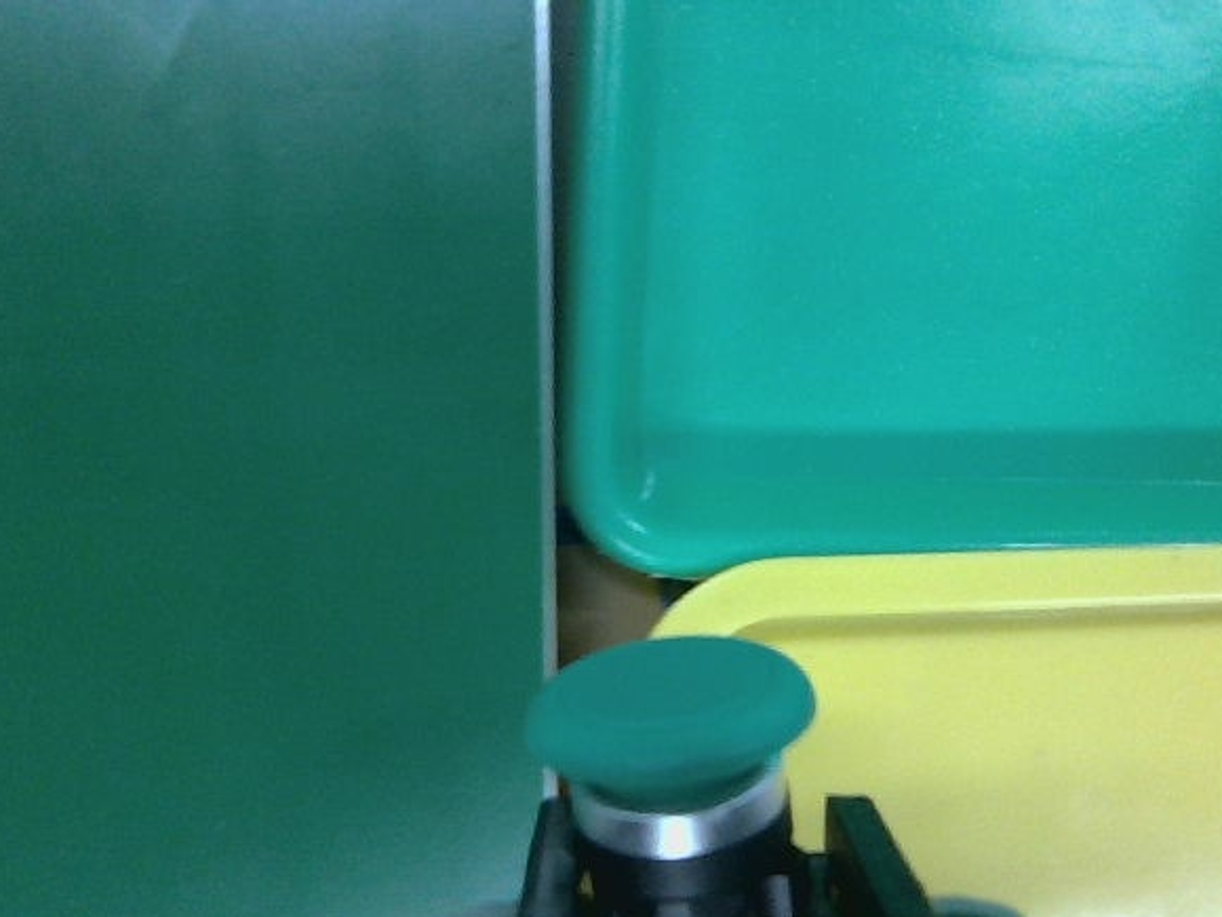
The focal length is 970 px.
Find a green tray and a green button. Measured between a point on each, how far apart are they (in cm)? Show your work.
Green tray: pixel (932, 275), depth ≈ 25.1 cm
Green button: pixel (656, 722), depth ≈ 13.7 cm
Offset in the image plane ≈ 11.5 cm
Depth offset = 25.1 - 13.7 = 11.4 cm
Distance = √(offset in the image plane² + depth offset²) = √(11.5² + 11.4²) = 16.2 cm
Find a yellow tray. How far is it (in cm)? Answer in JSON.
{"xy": [1067, 726], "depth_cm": 28.0}
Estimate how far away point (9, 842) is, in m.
0.173
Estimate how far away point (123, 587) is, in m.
0.169
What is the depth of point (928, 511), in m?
0.253
